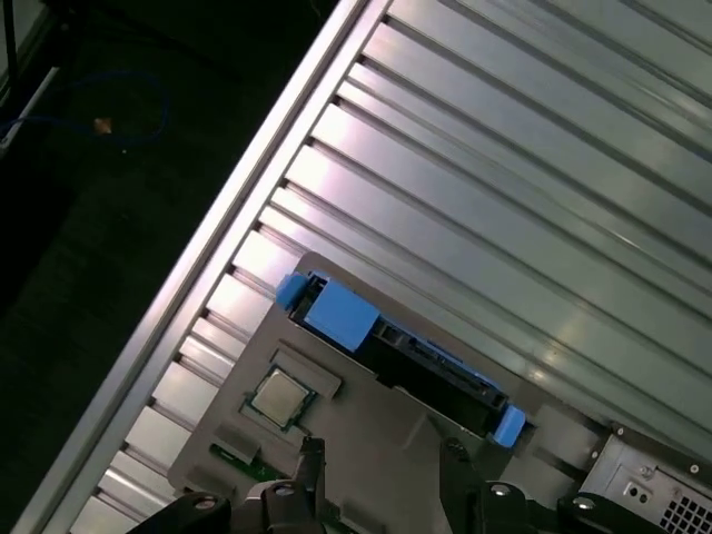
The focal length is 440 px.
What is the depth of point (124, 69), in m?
1.173
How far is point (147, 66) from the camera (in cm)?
117.5
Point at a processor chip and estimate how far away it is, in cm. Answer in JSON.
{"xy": [280, 397], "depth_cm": 32.3}
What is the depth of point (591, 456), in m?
0.344
